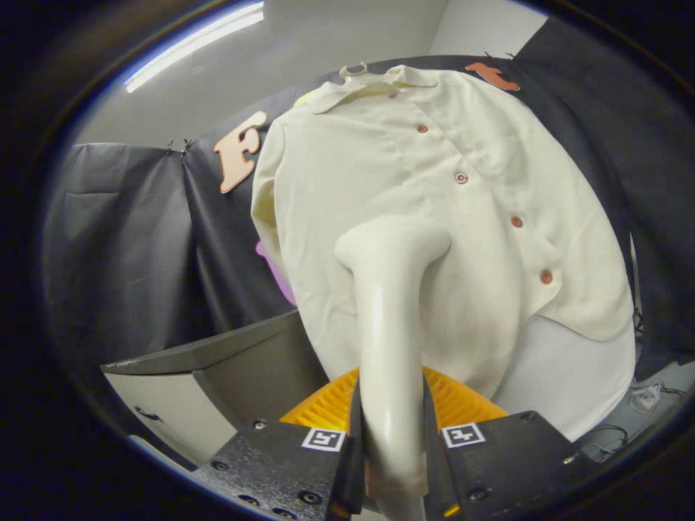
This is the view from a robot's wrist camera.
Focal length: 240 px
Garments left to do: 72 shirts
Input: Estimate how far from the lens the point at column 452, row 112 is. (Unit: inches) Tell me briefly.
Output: The depth is 10 in.
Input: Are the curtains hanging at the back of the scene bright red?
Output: No, the curtains at the back are black or very dark grey.
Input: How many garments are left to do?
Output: 72 shirts
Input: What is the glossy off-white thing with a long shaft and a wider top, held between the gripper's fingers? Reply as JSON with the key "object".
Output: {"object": "handheld garment steamer or similar tool"}
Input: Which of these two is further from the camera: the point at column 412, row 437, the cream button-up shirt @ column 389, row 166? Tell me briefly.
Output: The cream button-up shirt @ column 389, row 166 sits farther back.
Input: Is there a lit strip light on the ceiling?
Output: Yes, at the upper left.
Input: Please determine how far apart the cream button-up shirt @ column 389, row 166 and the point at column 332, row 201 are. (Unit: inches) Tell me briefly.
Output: About 3 in.
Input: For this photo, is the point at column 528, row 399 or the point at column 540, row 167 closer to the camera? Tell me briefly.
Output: The point at column 528, row 399 is closest.
